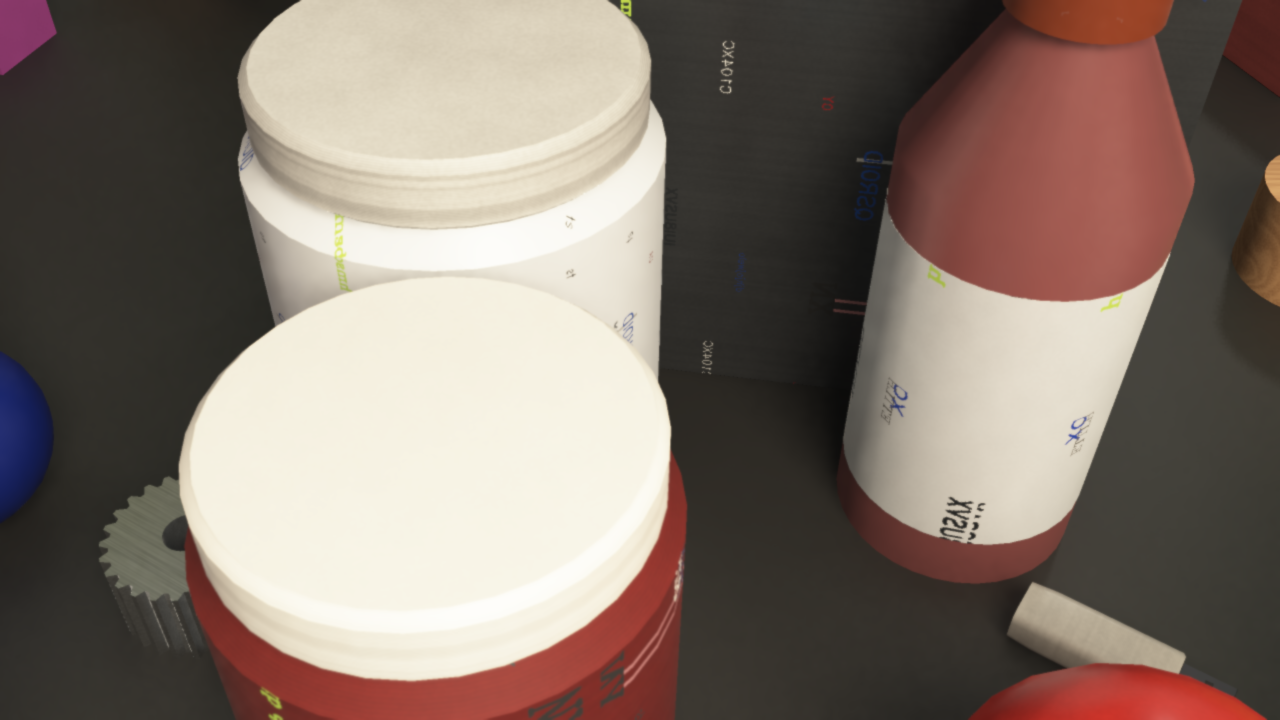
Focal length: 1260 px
How far is the jar at (438, 513) from me, looking through this camera?
=> 17.8 centimeters
I need to know: is the point at (650, 192) nearer the camera than the point at (406, 650) is?
=> nope
What's the as-the-crow-flies distance from the point at (411, 546) to the jar at (438, 513)?
=> 0.7 centimeters
In three-dimensional space, how far apart are the point at (406, 650) and the point at (650, 192)?
=> 11.2 centimeters
